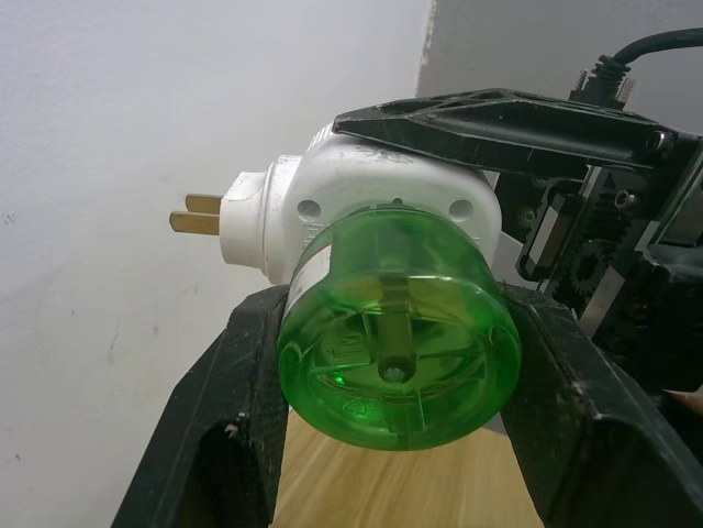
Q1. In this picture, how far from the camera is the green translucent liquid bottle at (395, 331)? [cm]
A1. around 6.9 centimeters

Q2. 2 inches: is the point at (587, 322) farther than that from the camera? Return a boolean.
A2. true

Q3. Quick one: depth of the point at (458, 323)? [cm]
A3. around 6.8 centimeters

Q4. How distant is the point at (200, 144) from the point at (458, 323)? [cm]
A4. around 23.3 centimeters

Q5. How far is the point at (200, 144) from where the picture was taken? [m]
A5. around 0.259 meters

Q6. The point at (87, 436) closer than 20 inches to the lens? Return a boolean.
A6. true

